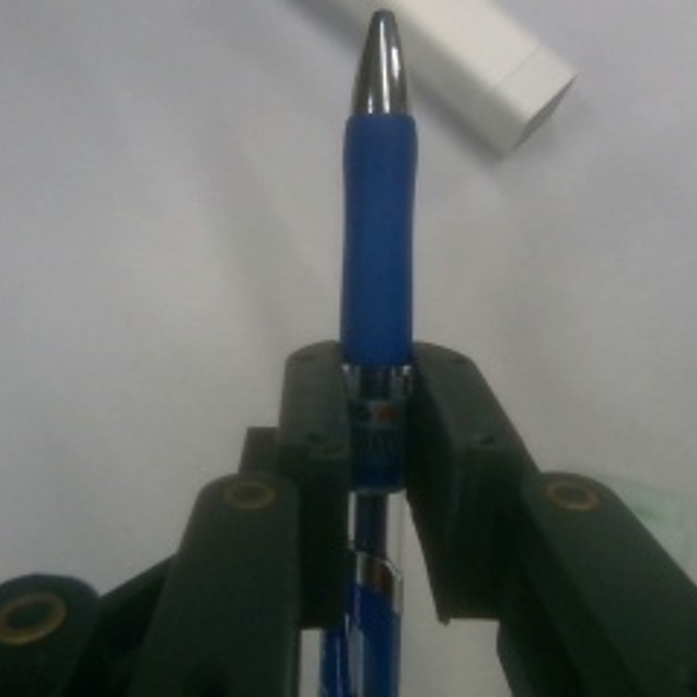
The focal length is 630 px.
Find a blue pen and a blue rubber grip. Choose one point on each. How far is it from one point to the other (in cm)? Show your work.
Blue pen: at (358, 669), depth ≈ 8.8 cm
Blue rubber grip: at (381, 137), depth ≈ 8.5 cm
Gap in the image plane ≈ 7.3 cm
Depth gap = 8.8 - 8.5 = 0.3 cm
Straight-line distance = sqrt(gap in the image plane^2 + depth gap^2) = sqrt(7.3^2 + 0.3^2) = 7.3 cm
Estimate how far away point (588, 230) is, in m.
0.164
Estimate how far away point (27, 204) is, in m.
0.174
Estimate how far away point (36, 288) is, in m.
0.169
